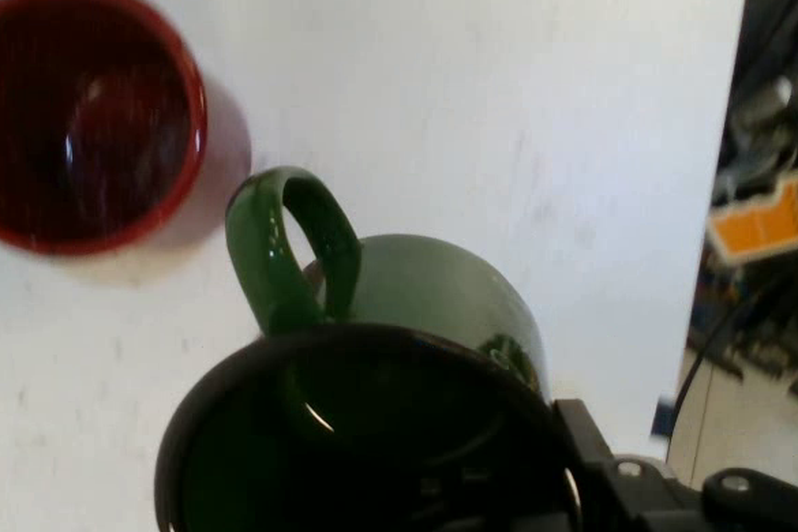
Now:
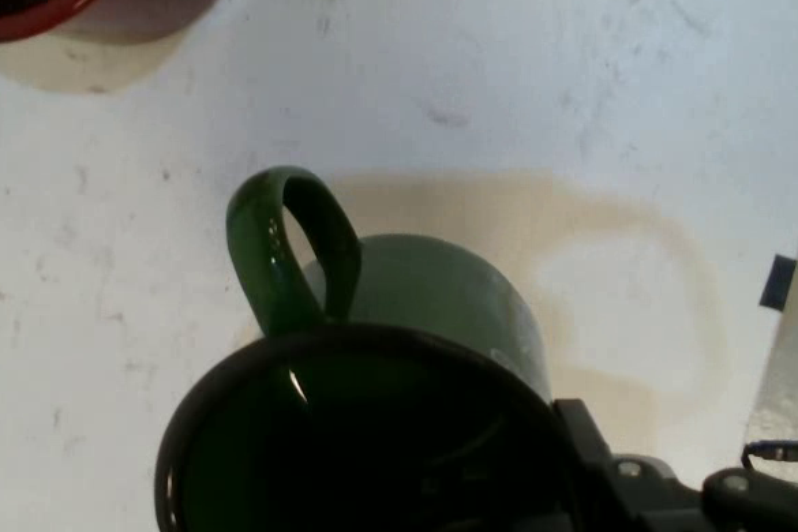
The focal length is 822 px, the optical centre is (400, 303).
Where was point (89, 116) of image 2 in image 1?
[127, 300]
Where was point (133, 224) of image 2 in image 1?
[156, 382]
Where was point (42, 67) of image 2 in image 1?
[94, 265]
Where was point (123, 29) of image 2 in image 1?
[158, 237]
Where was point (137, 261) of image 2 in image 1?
[157, 411]
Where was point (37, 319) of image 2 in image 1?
[72, 461]
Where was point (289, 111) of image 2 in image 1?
hidden
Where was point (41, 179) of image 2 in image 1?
[85, 348]
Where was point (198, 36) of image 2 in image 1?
[214, 242]
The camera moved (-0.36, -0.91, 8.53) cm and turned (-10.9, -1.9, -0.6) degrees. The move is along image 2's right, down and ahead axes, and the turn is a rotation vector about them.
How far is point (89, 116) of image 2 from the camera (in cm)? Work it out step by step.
In image 1: (127, 300)
Lens distortion: small
Without the rotation = (127, 300) rotated by (10.9, 1.9, 0.6) degrees = (153, 140)
Parallax in x = 153 - 89 = 64 px
Pixels from centre = 153 - 400 = -247 px
Depth = (focal length * move right - pixels from centre * move ahead) / parallax = (822 * (-0.36) - (-247) * 8.53) / 64 = (-295.92 - (-2106.91)) / 64 = 1810.99 / 64 = 28.3 cm
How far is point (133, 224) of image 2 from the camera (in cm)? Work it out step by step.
In image 1: (156, 382)
Lens distortion: small
Without the rotation = (156, 382) rotated by (10.9, 1.9, 0.6) degrees = (185, 223)
Parallax in x = 185 - 133 = 52 px
Pixels from centre = 185 - 400 = -215 px
Depth = (focal length * move right - pixels from centre * move ahead) / parallax = (822 * (-0.36) - (-215) * 8.53) / 52 = (-295.92 - (-1833.95)) / 52 = 1538.03 / 52 = 29.6 cm
